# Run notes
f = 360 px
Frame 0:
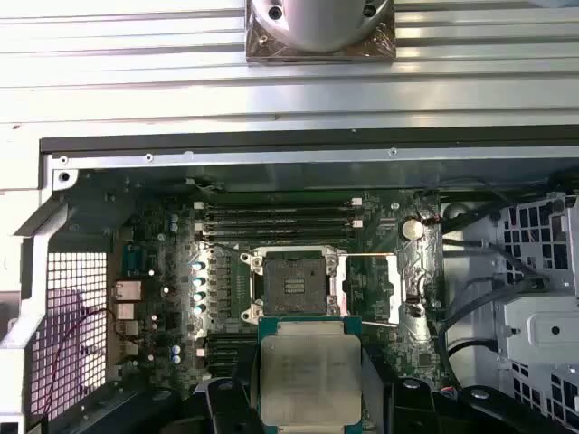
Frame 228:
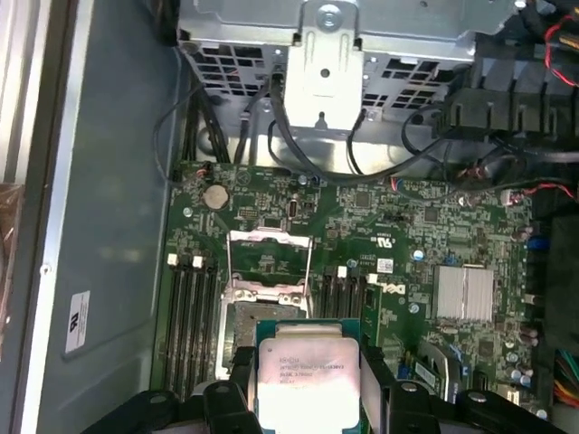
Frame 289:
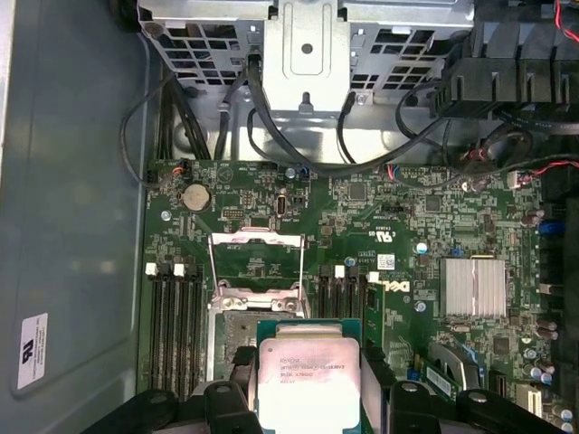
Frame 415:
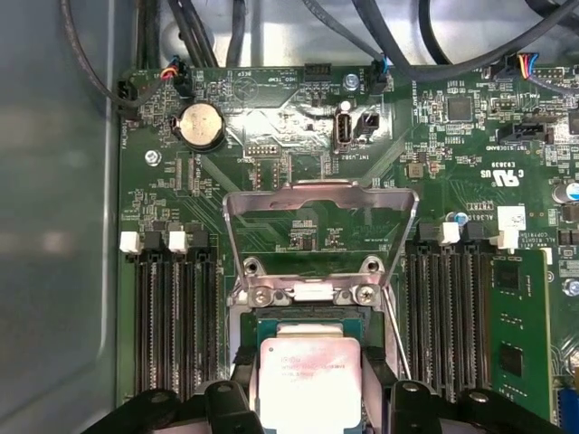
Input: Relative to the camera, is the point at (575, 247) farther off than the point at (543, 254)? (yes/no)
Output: Yes
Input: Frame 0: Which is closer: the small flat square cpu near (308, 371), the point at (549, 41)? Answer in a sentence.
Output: From the camera's viewpoint, the closer of the small flat square cpu near (308, 371) and the point at (549, 41) is the small flat square cpu near (308, 371).
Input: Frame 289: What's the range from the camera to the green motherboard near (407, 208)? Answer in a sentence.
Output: The camera is separated from the green motherboard near (407, 208) by 27.5 cm.
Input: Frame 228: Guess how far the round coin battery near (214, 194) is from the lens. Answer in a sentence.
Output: The depth at the round coin battery near (214, 194) is 29.9 cm.
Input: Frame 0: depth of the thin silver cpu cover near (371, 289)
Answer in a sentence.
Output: The camera sees the thin silver cpu cover near (371, 289) at a depth of 34.1 cm.
